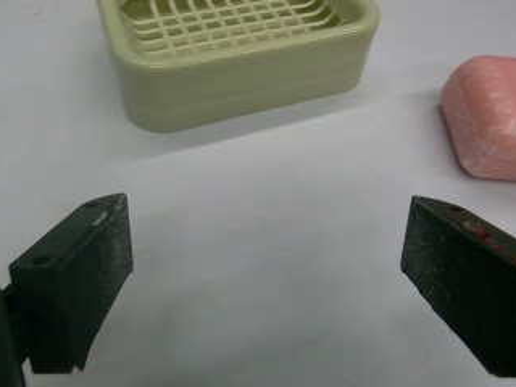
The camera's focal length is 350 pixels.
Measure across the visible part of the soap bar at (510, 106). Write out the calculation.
Physical span ≈ 5.2 cm
Endpoints: (504, 179), (515, 58)
Span in the image = √((515 - 504)² + (179 - 58)²) = 121 px
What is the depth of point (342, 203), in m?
0.140
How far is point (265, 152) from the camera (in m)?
0.152
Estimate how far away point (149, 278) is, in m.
0.121
